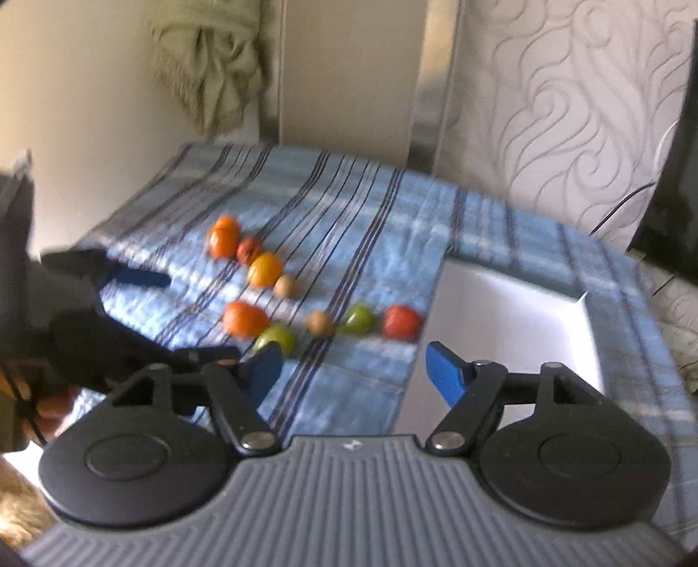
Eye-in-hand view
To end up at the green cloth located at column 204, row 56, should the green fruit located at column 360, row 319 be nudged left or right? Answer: left
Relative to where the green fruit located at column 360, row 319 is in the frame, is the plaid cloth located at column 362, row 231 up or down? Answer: up
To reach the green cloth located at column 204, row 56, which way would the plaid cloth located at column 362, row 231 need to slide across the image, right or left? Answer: left
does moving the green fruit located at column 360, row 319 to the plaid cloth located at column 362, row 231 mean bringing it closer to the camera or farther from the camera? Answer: farther
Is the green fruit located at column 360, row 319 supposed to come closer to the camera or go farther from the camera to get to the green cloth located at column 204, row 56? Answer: farther
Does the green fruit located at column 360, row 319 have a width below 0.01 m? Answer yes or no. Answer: no
